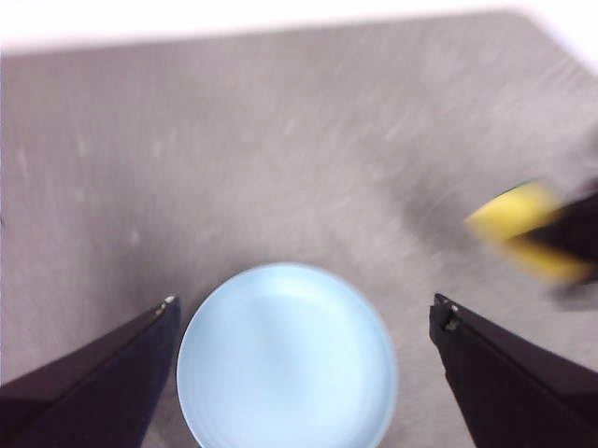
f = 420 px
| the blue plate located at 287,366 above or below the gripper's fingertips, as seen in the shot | below |
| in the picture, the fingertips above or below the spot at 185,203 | below |
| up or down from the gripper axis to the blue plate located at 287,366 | down |
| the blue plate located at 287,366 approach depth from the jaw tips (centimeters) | 22.6 |
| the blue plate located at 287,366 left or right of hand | left |
